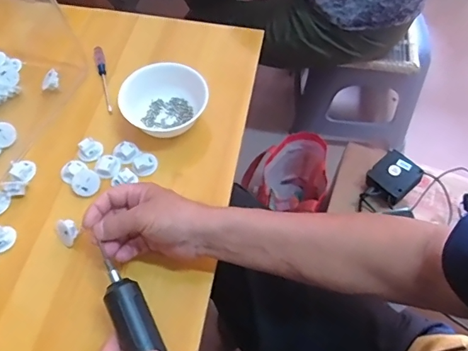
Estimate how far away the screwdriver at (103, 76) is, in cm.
64.9
